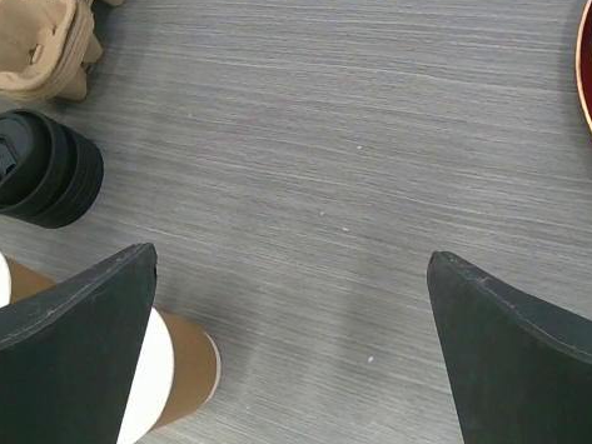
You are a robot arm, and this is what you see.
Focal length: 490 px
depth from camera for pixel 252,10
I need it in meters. 0.432 m.
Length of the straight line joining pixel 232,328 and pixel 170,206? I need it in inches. My estimate is 4.5 in.
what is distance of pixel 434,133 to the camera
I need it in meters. Roughly 0.351 m from the viewpoint.
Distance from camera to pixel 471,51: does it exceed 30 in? No.
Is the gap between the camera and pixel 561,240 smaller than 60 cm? Yes.
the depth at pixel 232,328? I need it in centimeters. I'd say 35.8 cm.
